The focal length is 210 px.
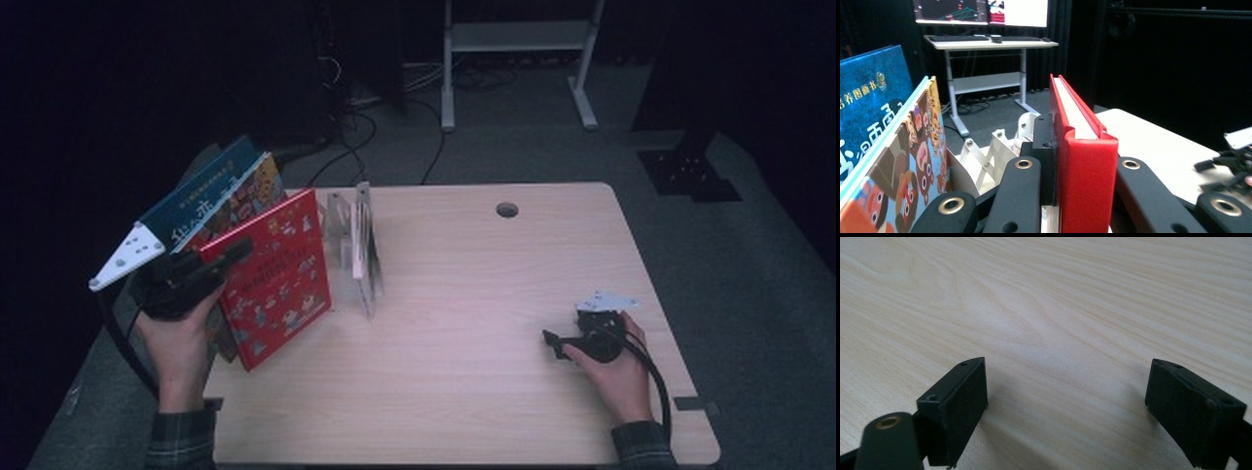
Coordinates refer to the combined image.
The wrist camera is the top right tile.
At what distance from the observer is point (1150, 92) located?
1.590 meters

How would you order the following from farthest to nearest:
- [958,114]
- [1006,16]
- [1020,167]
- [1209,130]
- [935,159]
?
[958,114] > [1006,16] > [1209,130] > [935,159] > [1020,167]

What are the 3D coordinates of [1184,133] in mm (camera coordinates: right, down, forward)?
(945, 115, 1431)

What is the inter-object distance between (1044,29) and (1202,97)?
1.855 m

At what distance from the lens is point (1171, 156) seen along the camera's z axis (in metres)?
0.580

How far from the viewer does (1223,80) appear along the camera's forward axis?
121.2 centimetres

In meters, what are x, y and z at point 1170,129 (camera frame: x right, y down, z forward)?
(0.896, 0.093, 1.506)

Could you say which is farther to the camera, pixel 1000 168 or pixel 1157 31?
pixel 1157 31

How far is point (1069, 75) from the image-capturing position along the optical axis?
176.1 centimetres

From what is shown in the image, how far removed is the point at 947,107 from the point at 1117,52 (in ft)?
5.723

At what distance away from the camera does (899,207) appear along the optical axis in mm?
134

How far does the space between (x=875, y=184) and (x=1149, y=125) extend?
77.6 centimetres

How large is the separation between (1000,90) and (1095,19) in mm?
1412

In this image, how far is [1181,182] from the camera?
0.490 meters

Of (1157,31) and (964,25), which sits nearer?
(1157,31)

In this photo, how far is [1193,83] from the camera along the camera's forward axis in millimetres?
1341

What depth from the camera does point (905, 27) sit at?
1.225 m
